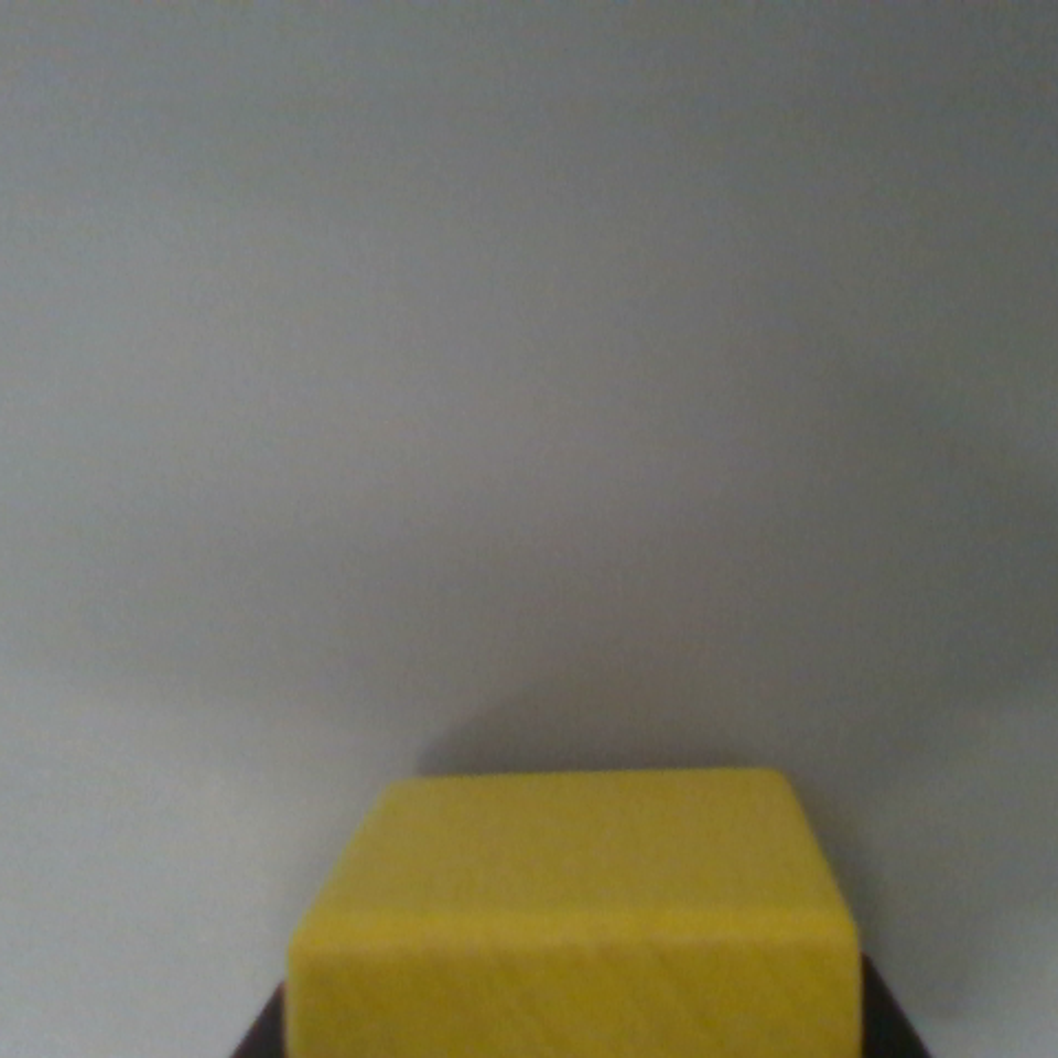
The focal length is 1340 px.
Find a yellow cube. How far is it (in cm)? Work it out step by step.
Pixel: (571, 913)
Opposite edges: (307, 913), (847, 913)
Apparent size = 847 - 307 = 540 px
Physical size ≈ 4.1 cm
Distance = focal length · physical size / apparent size = 1340 · 4.1 / 540 = 10.2 cm
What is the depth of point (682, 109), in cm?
13.8
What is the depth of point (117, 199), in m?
0.142
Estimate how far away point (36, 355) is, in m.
0.144
